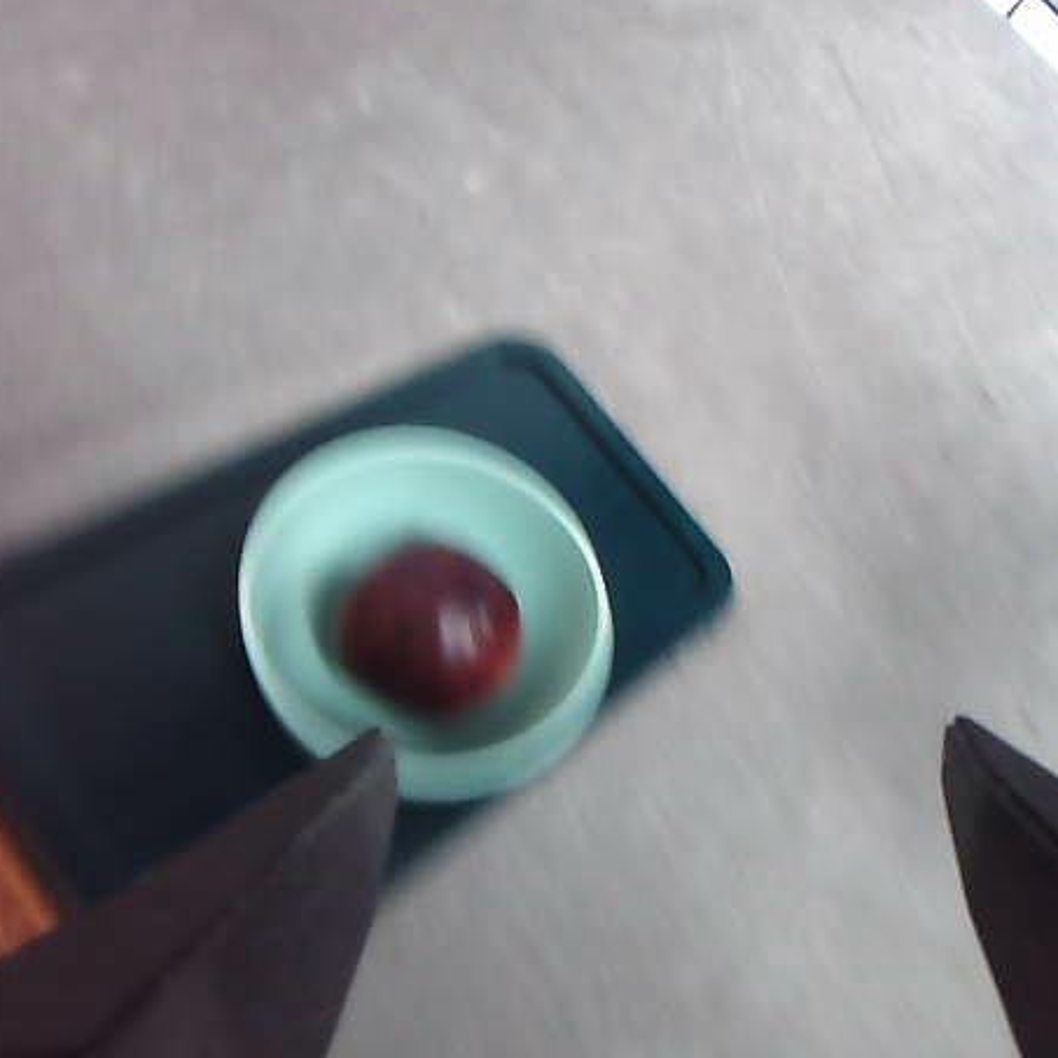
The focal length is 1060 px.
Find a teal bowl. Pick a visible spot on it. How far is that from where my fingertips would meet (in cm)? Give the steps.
Where the fingertips would meet: at (682, 753), depth ≈ 12.3 cm
Teal bowl: at (384, 486), depth ≈ 38.8 cm
Forward = object depth - fingertip depth = 38.8 - 12.3 = 26.5 cm
Right of the fingertips ≈ -10.7 cm
Down from the fingertips ≈ -3.4 cm
Distance = √(forward² + right² + down²) = √(26.5² + (-10.7)² + (-3.4)²) = 28.8 cm
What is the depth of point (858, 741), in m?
0.466
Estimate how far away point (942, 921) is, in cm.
43.9
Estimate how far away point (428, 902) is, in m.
0.363
